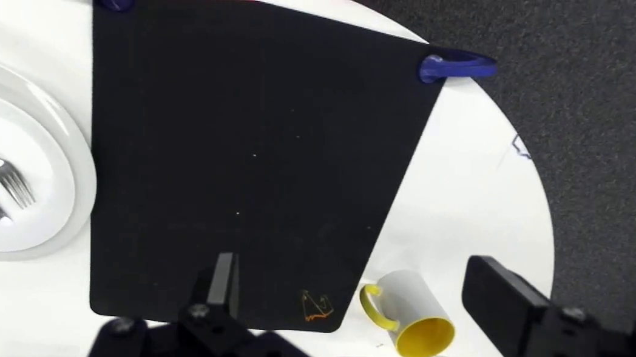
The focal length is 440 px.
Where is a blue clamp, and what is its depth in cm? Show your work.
Pixel: (459, 64)
Edges: (420, 68), (495, 60)
Size in pixels = √((495 − 420)² + (68 − 60)²) = 75 px
Real size ≈ 8.1 cm
Distance from the camera = focal length × real size / size in pixels = 440 × 8.1 / 75 = 47.5 cm
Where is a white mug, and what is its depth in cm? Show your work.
Pixel: (408, 314)
Edges: (382, 277), (434, 355)
Size in pixels = √((434 − 382)² + (355 − 277)²) = 94 px
Real size ≈ 12.4 cm
Distance from the camera = focal length × real size / size in pixels = 440 × 12.4 / 94 = 58.0 cm
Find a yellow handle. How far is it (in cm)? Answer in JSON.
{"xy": [383, 322], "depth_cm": 59.2}
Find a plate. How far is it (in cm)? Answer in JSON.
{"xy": [5, 113], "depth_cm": 43.3}
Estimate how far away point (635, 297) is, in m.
1.944
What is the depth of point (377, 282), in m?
0.645
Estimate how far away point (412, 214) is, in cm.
58.2
